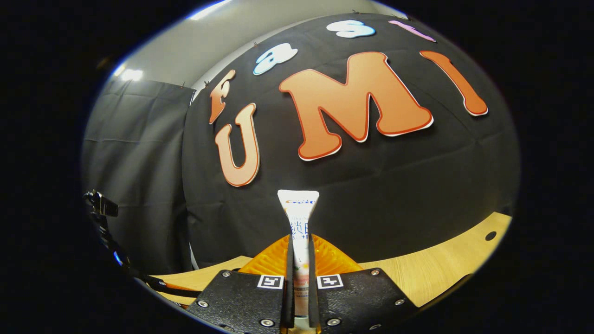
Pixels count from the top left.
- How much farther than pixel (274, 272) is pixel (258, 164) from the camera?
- 16.9 inches
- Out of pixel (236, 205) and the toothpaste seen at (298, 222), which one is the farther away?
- pixel (236, 205)
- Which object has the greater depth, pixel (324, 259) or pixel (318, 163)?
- pixel (318, 163)
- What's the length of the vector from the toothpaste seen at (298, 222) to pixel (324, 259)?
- 2.1 inches
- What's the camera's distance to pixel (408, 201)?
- 12.0 inches
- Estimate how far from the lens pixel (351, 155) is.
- 14.3 inches
